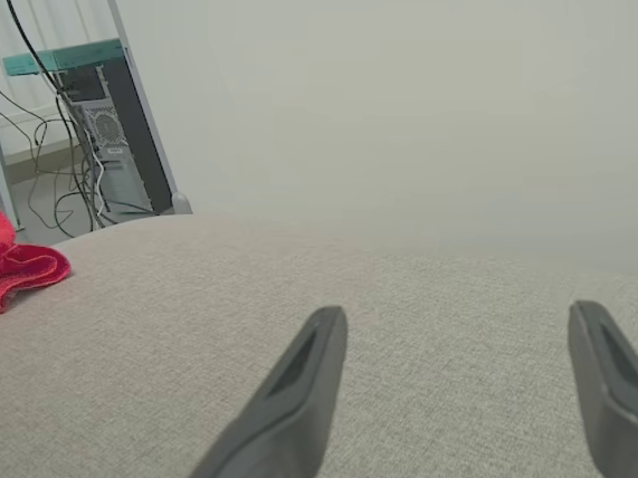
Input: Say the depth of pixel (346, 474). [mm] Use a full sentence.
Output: The z-distance from the camera to pixel (346, 474) is 199 mm.
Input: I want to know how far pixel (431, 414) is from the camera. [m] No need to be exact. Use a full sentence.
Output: The camera sees pixel (431, 414) at a depth of 0.22 m.
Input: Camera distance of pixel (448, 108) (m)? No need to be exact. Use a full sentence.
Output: The distance from the camera to pixel (448, 108) is 0.65 m.
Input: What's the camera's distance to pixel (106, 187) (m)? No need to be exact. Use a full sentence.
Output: Relative to the camera, pixel (106, 187) sits at a depth of 1.79 m.
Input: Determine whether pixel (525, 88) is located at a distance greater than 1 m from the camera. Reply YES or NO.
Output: NO.
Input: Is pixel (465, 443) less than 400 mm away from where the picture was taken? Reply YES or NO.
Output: YES.
